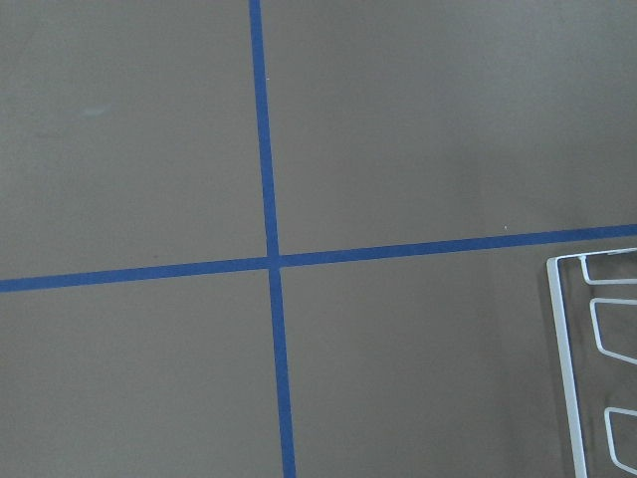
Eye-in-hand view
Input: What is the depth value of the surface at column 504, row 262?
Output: 15.6 inches.
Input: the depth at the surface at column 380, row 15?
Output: 16.5 inches.
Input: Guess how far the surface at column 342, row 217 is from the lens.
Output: 15.6 inches.
